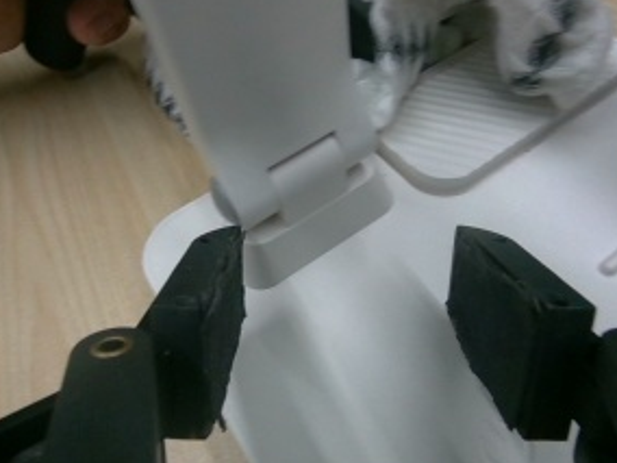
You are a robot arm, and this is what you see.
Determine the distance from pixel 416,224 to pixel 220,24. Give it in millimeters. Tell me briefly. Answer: Straight-line distance, pixel 416,224 to pixel 220,24: 72 millimeters.
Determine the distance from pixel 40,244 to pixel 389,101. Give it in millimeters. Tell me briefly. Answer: Straight-line distance, pixel 40,244 to pixel 389,101: 124 millimeters.
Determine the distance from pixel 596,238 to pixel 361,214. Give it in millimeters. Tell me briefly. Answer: Straight-line distance, pixel 596,238 to pixel 361,214: 59 millimeters.
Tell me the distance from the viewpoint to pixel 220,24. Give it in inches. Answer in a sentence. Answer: Pixel 220,24 is at a depth of 3 inches.
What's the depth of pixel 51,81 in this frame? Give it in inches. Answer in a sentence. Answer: In this image, the depth of pixel 51,81 is roughly 8 inches.
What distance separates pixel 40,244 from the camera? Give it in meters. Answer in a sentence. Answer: Pixel 40,244 appears at a camera distance of 0.16 meters.
